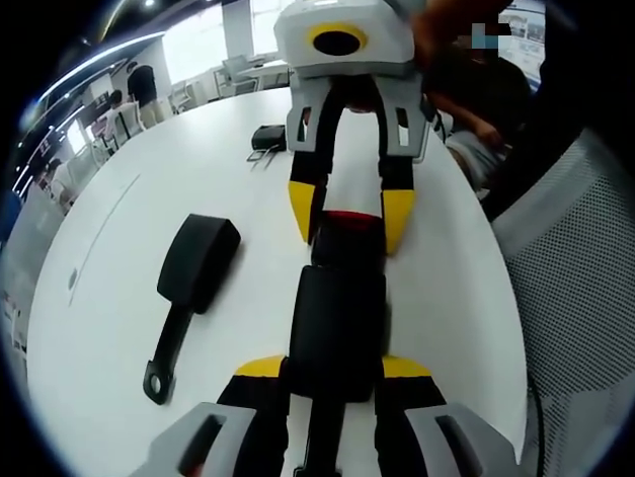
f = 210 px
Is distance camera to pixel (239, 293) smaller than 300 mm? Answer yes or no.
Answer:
yes
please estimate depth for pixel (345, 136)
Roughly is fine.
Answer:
281 mm
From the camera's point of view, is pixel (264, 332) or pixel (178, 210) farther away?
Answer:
pixel (178, 210)
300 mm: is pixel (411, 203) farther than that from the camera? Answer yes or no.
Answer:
no
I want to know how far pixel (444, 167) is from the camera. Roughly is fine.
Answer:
232 mm
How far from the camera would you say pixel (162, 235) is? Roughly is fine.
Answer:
189 mm
